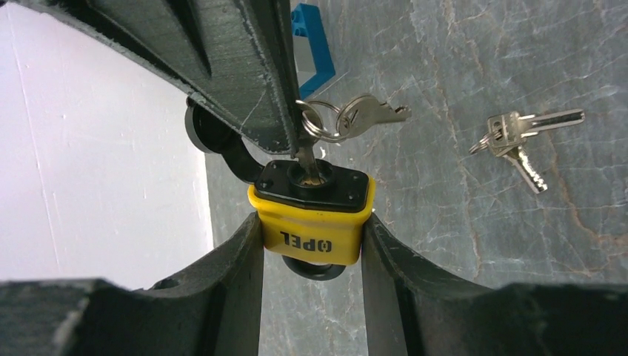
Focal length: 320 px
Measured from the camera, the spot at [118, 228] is 0.54 m away.
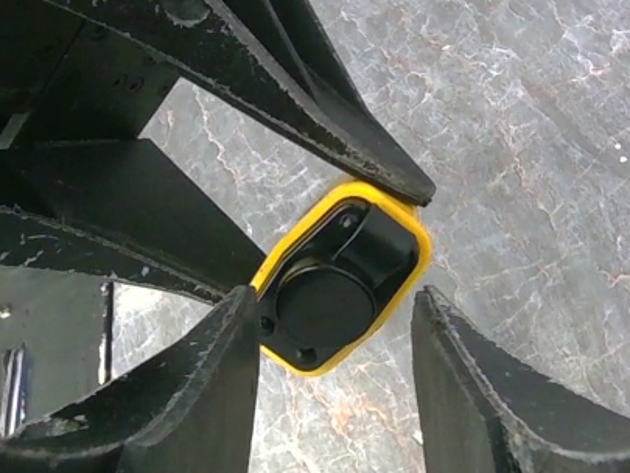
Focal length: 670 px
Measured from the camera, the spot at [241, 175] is 0.40 m away.
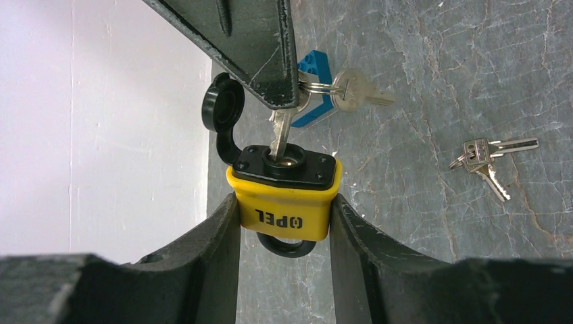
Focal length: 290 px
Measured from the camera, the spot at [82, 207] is 0.52 m away.
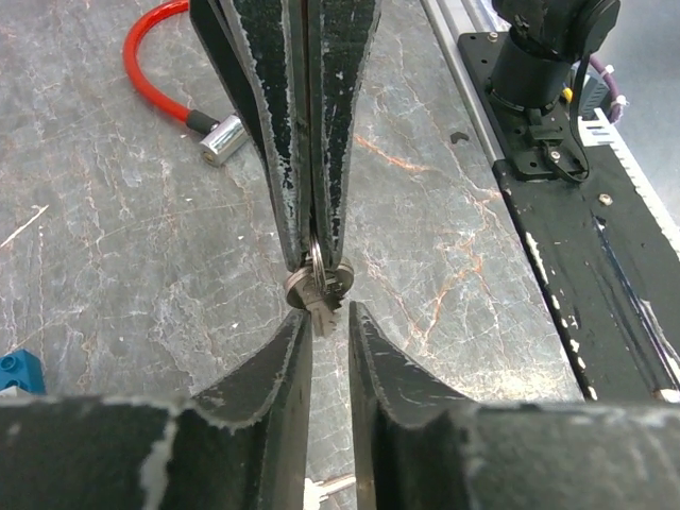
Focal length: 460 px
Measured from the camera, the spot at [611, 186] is 0.39 m away.
